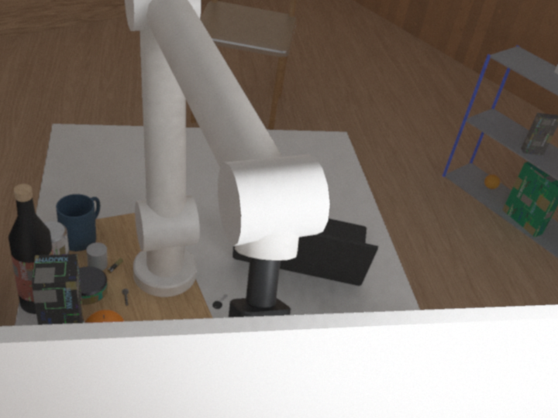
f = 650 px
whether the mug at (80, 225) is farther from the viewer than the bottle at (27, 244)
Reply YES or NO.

YES

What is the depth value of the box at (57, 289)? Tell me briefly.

I'd estimate 1.16 m.

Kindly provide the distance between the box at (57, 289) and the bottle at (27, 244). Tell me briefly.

It comes to 0.12 m.

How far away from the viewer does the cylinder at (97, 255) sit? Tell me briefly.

Close to 1.42 m.

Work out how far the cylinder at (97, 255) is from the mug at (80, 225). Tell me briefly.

Around 0.08 m.

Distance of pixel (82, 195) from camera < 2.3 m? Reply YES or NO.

YES

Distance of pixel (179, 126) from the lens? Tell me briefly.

It's 1.24 m away.

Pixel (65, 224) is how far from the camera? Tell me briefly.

Roughly 1.43 m from the viewpoint.

